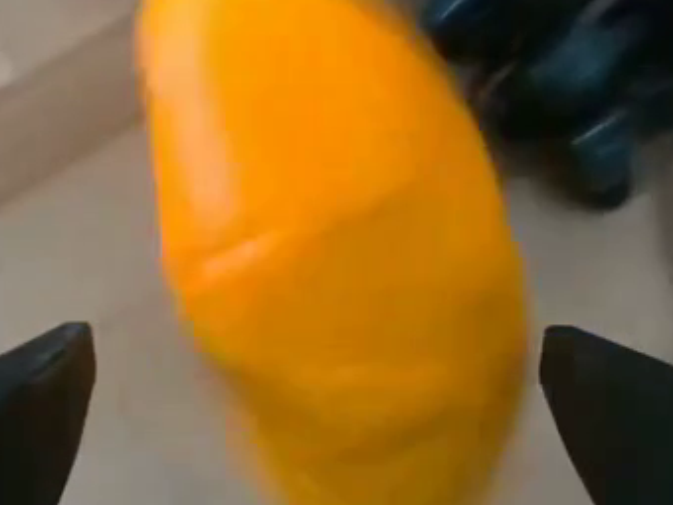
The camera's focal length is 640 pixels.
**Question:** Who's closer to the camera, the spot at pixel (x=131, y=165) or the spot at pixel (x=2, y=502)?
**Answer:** the spot at pixel (x=2, y=502)

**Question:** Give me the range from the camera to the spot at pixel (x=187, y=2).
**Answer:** About 9.8 cm.

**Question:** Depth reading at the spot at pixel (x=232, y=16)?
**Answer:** It's 9.8 cm away.

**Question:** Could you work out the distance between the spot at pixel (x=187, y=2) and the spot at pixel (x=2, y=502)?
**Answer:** It comes to 7.6 cm.

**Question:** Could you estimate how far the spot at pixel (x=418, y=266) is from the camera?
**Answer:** Depth: 10.2 cm.

